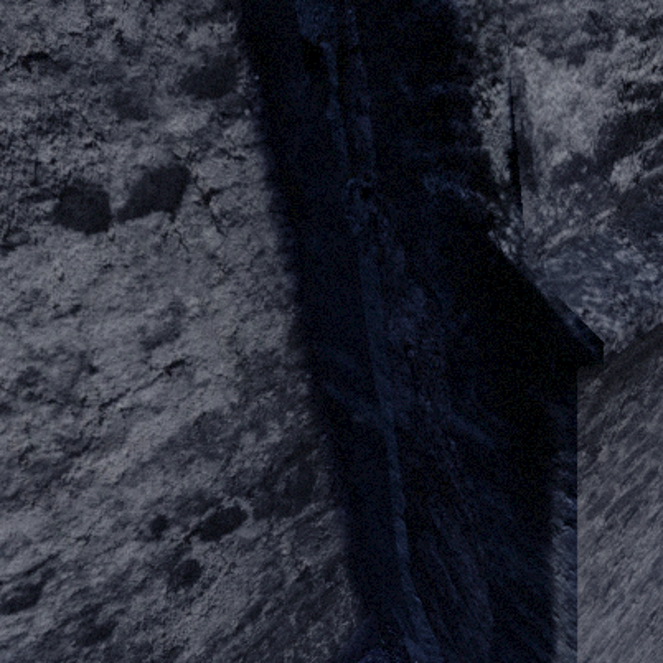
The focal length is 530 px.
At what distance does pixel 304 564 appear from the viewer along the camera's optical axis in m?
2.60

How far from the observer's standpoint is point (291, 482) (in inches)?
94.8

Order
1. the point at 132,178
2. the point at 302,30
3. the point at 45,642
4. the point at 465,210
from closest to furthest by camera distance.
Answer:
the point at 465,210
the point at 302,30
the point at 132,178
the point at 45,642

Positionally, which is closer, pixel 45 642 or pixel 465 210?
pixel 465 210

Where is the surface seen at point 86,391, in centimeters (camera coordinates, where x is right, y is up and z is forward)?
(-82, -19, 178)

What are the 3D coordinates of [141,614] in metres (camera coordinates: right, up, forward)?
(-0.74, -1.06, 2.18)

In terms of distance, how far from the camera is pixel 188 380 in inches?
77.8

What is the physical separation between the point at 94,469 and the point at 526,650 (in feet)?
4.96

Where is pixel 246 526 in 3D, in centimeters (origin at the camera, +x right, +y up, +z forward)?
(-36, -80, 234)

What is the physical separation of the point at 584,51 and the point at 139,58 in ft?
4.12

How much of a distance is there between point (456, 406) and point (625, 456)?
0.43m

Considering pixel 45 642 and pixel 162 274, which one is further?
pixel 45 642

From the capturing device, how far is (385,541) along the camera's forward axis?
246 cm

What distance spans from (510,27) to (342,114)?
2.00ft

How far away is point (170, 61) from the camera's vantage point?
1579mm

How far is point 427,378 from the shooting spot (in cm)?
167

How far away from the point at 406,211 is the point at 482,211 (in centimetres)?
27

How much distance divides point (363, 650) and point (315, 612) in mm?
497

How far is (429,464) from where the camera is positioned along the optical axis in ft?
6.14

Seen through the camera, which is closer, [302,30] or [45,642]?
[302,30]

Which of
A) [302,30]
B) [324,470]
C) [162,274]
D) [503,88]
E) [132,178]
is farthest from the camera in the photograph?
[324,470]

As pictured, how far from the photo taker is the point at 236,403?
2126 mm

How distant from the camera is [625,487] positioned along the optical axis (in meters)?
1.50
